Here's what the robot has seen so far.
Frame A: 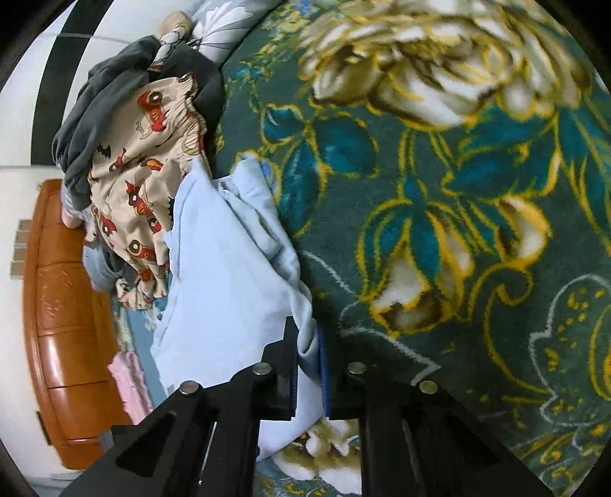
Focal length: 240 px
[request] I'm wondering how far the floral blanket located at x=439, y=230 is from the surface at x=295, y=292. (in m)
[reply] 0.085 meters
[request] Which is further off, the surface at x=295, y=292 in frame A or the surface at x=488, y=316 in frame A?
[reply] The surface at x=295, y=292 in frame A
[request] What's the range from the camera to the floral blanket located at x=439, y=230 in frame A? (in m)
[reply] 0.098 meters
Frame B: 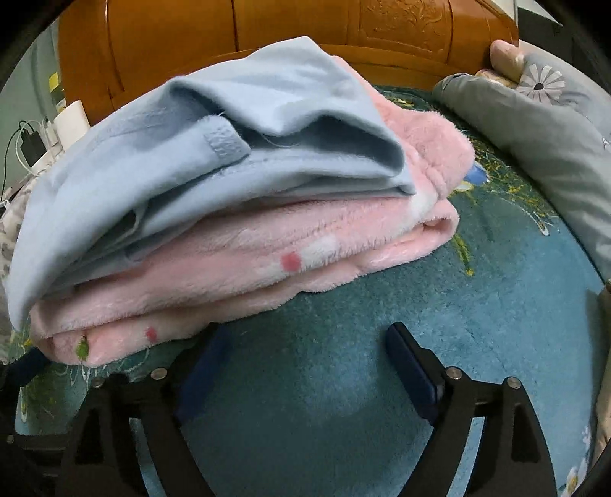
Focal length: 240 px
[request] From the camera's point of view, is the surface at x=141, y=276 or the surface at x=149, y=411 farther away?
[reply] The surface at x=141, y=276
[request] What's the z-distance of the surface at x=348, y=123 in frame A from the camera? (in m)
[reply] 0.127 meters
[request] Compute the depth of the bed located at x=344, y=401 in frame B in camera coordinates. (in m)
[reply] 0.086 meters
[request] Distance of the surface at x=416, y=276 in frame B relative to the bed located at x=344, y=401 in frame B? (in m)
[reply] 0.079 meters
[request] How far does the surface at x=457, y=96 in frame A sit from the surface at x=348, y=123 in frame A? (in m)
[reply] 0.071 meters
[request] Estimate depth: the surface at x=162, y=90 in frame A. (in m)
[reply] 0.206 meters
